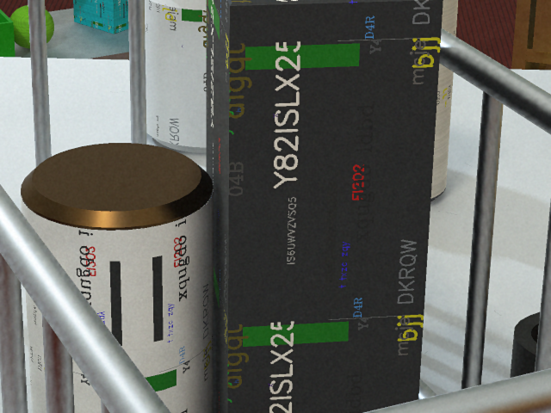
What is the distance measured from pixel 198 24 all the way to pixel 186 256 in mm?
321

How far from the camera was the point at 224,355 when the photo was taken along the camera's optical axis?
1.931 feet

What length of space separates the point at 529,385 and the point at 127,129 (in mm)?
574

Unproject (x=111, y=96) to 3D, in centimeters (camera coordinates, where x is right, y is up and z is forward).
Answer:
(-9.5, 6.4, 97.7)

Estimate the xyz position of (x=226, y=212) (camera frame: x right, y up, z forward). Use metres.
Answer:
(-0.016, -0.002, 0.559)

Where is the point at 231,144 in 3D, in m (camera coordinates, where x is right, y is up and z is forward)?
(-0.014, 0.020, 0.543)

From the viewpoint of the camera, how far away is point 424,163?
1.822 feet

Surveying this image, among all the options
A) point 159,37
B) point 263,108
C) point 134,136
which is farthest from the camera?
point 159,37

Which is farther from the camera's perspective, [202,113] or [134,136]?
[202,113]

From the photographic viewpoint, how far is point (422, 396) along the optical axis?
658mm

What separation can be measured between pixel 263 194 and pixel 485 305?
10.6 centimetres

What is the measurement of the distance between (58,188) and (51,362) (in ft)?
0.466

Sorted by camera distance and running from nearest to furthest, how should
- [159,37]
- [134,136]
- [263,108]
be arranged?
[263,108] < [134,136] < [159,37]

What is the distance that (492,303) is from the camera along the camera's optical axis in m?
0.755

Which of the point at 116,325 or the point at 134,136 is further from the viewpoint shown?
the point at 134,136

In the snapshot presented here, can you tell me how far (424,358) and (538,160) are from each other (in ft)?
0.744

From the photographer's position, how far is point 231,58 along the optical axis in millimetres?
530

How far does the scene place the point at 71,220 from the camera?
0.551 m

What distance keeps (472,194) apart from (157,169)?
0.313 metres

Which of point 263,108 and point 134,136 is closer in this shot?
point 263,108

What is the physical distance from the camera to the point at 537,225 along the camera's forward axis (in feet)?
2.718

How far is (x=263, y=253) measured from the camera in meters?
0.561

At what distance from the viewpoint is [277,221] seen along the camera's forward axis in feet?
1.827
